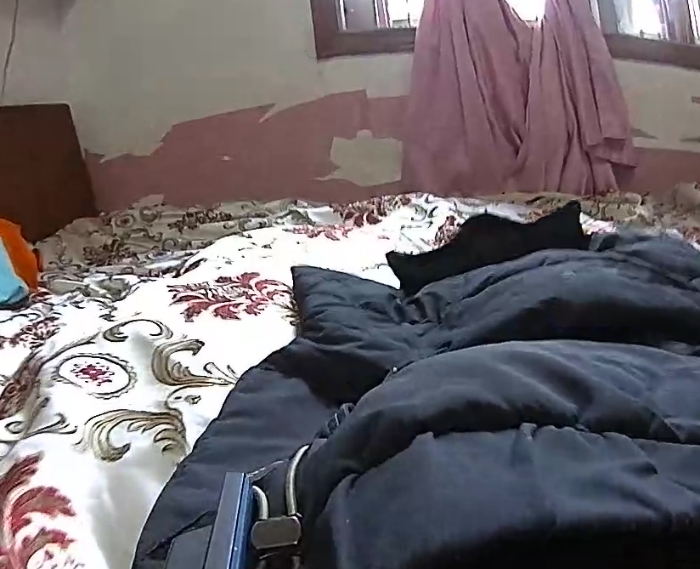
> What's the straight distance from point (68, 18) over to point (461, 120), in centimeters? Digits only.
140.7
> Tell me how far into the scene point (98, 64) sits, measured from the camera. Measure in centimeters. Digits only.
157.2
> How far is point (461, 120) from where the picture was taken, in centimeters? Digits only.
141.5
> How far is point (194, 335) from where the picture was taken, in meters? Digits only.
0.465
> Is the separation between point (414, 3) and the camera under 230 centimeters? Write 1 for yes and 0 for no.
1
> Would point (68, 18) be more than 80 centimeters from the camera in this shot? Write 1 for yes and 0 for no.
1
